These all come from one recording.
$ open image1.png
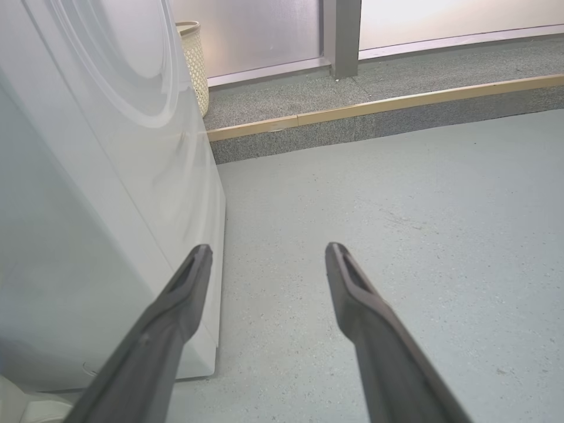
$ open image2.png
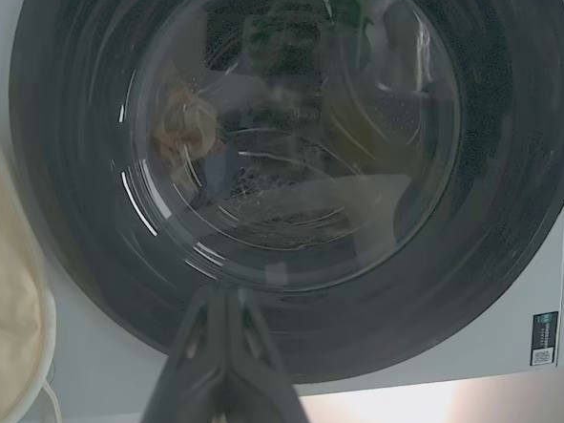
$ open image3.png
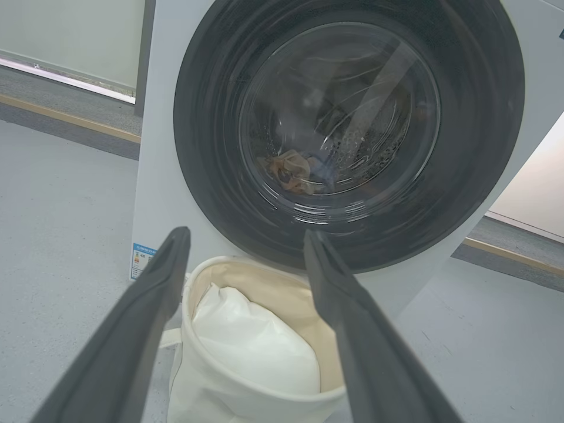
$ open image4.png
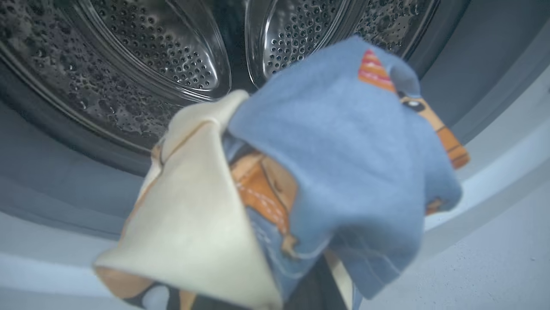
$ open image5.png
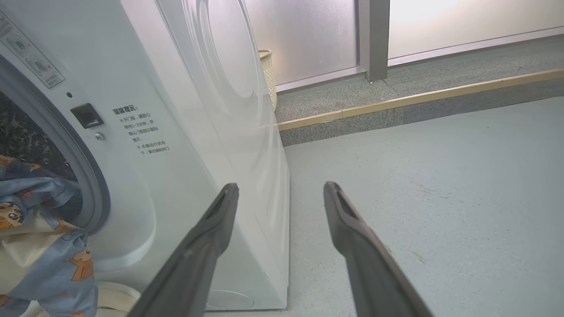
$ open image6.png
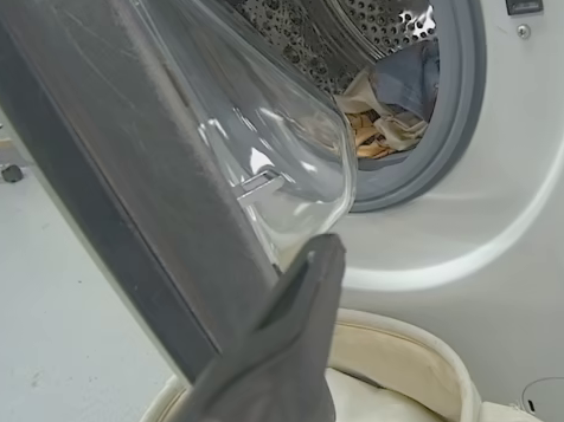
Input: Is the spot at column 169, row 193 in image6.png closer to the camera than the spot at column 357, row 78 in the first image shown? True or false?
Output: true
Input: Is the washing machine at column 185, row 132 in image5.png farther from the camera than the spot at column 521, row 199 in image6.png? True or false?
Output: false
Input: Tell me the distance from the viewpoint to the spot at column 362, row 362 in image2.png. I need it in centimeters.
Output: 45.4 centimeters
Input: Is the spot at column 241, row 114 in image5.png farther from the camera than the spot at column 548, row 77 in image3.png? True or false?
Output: false
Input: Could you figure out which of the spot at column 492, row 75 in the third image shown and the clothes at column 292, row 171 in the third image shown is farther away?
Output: the clothes at column 292, row 171 in the third image shown
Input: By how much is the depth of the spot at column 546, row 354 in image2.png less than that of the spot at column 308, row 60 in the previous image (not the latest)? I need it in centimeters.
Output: 58.7 centimeters
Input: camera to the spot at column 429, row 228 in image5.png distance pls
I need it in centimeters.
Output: 53.5 centimeters
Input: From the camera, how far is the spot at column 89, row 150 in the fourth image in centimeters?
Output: 18.1 centimeters
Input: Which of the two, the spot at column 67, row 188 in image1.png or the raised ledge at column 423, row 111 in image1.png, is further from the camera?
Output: the raised ledge at column 423, row 111 in image1.png
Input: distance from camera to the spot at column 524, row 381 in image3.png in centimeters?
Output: 86.4 centimeters
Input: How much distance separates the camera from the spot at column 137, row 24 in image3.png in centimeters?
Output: 117.7 centimeters
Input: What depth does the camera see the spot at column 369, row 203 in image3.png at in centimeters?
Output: 55.0 centimeters
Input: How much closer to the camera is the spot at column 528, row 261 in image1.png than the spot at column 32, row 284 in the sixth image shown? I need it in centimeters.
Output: 96.4 centimeters
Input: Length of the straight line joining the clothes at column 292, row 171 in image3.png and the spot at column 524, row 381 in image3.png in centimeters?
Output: 91.4 centimeters
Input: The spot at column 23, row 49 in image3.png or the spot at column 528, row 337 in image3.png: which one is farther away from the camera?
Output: the spot at column 23, row 49 in image3.png
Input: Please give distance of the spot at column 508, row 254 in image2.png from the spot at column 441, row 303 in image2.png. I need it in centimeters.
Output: 7.1 centimeters
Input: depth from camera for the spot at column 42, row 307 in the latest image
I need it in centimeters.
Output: 141.1 centimeters
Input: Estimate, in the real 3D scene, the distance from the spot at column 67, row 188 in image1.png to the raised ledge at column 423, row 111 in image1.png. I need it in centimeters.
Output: 98.1 centimeters
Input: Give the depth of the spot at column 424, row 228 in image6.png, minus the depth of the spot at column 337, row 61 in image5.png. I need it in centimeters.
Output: -56.6 centimeters
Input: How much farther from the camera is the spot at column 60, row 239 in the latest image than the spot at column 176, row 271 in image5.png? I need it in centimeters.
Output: 165.2 centimeters
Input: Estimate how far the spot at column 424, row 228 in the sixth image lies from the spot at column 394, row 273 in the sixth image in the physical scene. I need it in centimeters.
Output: 6.7 centimeters
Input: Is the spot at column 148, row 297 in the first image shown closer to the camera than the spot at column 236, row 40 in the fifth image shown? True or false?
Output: true
